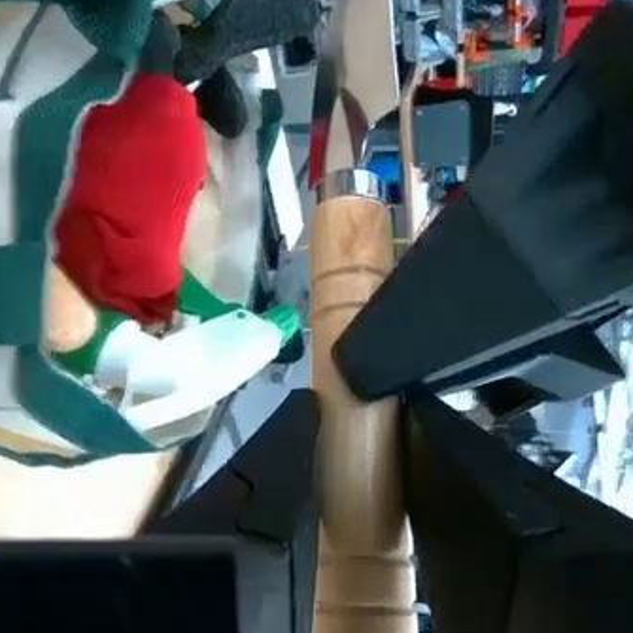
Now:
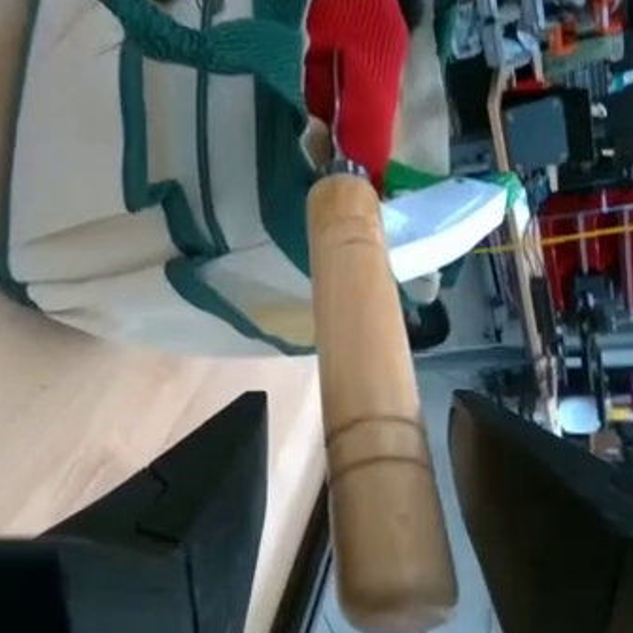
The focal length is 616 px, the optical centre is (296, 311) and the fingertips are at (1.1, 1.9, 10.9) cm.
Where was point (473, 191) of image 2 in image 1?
[255, 323]
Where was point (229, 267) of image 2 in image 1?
out of view
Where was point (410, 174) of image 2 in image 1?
[204, 298]
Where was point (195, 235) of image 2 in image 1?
out of view
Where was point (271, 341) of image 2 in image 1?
[44, 458]
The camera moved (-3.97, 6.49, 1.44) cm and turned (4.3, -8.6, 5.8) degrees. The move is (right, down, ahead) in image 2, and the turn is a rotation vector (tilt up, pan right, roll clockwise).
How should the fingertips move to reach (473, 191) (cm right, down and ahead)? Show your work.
In image 1: (255, 323)
Lens distortion: small
Corrected for the turn = (255, 323) rotated by (-4.3, 8.6, -5.8) degrees = (351, 369)
Disparity in y = 369 - 191 = 178 px
Pixels from centre = 369 - 311 = 58 px
Depth = (focal length * move down - pixels from centre * move ahead) / disparity = (616 * 6.49 - 58 * 1.44) / 178 = (3997.84 - 83.52) / 178 = 3914.32 / 178 = 22.0 cm
Right of the camera = (x - centre x) * depth / focal length = (473 - 296) * 22.0 / 616 = 6.3 cm
Down from the camera = (y - centre y) * depth / focal length = (191 - 311) * 22.0 / 616 = -4.3 cm
Offset = (right, down, depth) - fingertips = (6.3, -4.3, 22.0) - (1.1, 1.9, 10.9) = (5.2, -6.2, 11.1) cm
Between the fingers? no
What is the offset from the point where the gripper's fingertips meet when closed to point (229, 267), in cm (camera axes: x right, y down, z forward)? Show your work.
In image 1: out of view, so can't triangulate
Depth by eye ≈ 17.0 cm
Right of the camera = (x - centre x) * depth / focal length = (229 - 296) * 17.0 / 616 = -1.8 cm
Down from the camera = (y - centre y) * depth / focal length = (267 - 311) * 17.0 / 616 = -1.2 cm
Offset = (right, down, depth) - fingertips = (-1.8, -1.2, 17.0) - (1.1, 1.9, 10.9) = (-2.9, -3.1, 6.1) cm
Between the fingers? no
